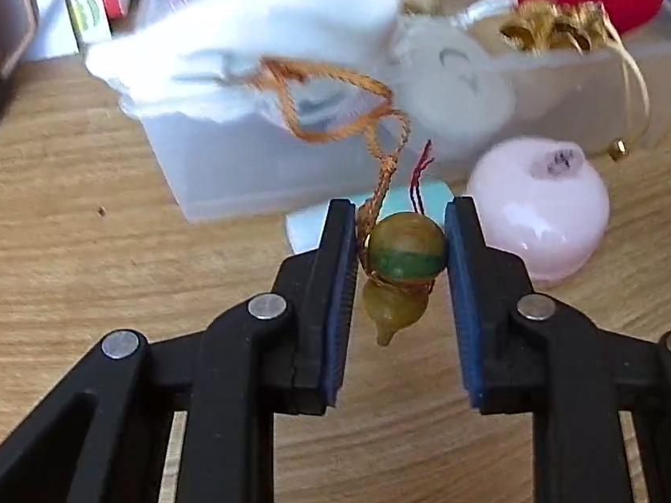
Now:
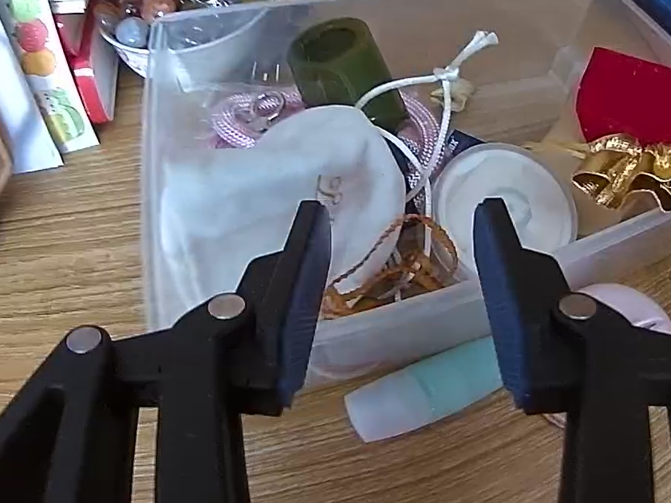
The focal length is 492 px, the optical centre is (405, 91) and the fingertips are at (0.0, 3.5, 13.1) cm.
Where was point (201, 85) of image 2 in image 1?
out of view
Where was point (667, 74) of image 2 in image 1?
out of view
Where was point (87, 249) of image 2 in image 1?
[88, 109]
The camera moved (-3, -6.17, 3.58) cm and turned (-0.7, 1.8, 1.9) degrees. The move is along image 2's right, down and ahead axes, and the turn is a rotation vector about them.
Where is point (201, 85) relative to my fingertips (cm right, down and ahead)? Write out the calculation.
In image 1: out of view, so can't triangulate
Estimated depth ≈ 24.6 cm
Right of the camera ≈ -10.9 cm
Down from the camera ≈ -0.3 cm
Offset = (right, down, depth) − fingertips = (-10.9, -0.3, 24.6) − (0.0, 3.5, 13.1) = (-10.9, -3.8, 11.5) cm
Is that point where the fingertips would close? no
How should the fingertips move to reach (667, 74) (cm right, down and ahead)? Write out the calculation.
In image 1: out of view, so can't triangulate
Estimated depth ≈ 20.4 cm
Right of the camera ≈ 12.1 cm
Down from the camera ≈ -0.8 cm
Offset = (right, down, depth) − fingertips = (12.1, -0.8, 20.4) − (0.0, 3.5, 13.1) = (12.1, -4.3, 7.3) cm
Is that point where the fingertips would close? no
